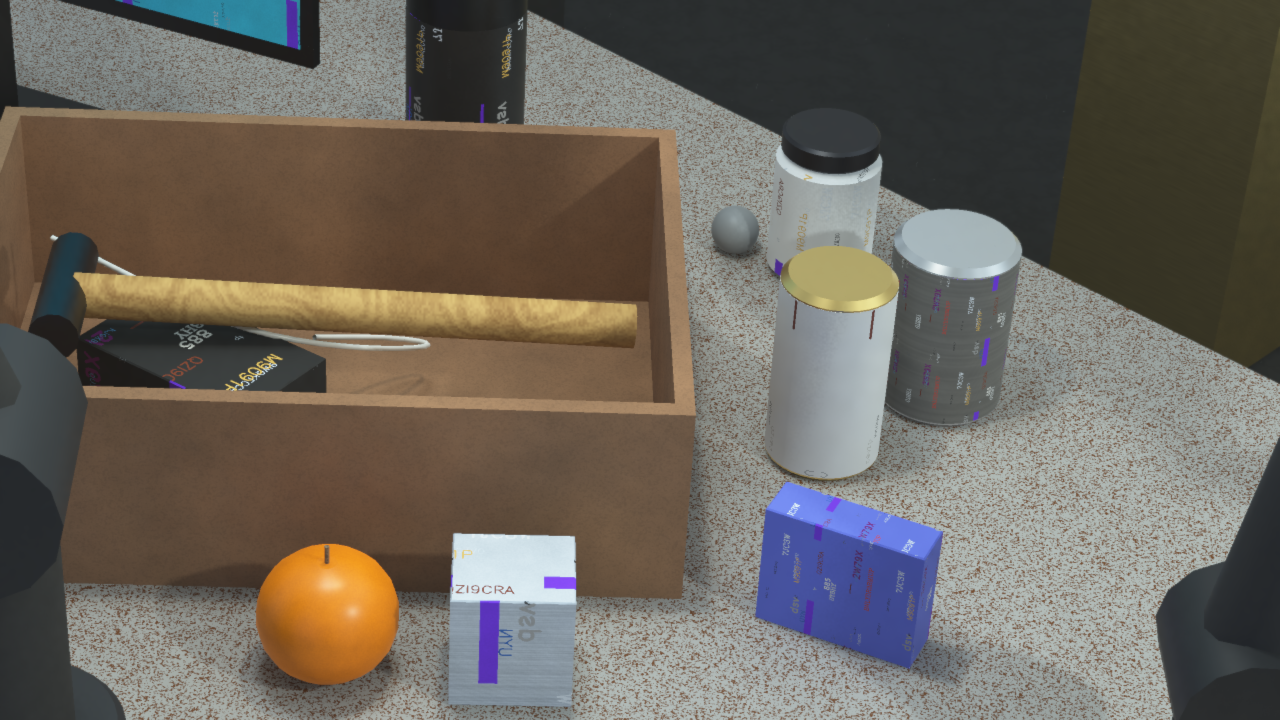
Depth to the jar at pixel x=824, y=184, please. (in cm)
=> 165 centimetres
how far is the box at pixel x=848, y=574 from the ball at pixel x=735, y=229 in real life
(in cm)
=> 38 centimetres
Along the viewing direction, how far away is the can at pixel x=830, y=362, in cm?
=> 148 centimetres
Looking from the camera, how much further away is the point at x=872, y=226 than the point at x=966, y=687, in cm?
=> 30 centimetres
Range to the box at pixel x=848, y=574, in cm?
=> 139 centimetres
Let me know the depth of the ball at pixel x=735, y=229. (in cm)
=> 172 centimetres
What is the depth value of the point at x=816, y=462, in cm?
=> 152 centimetres
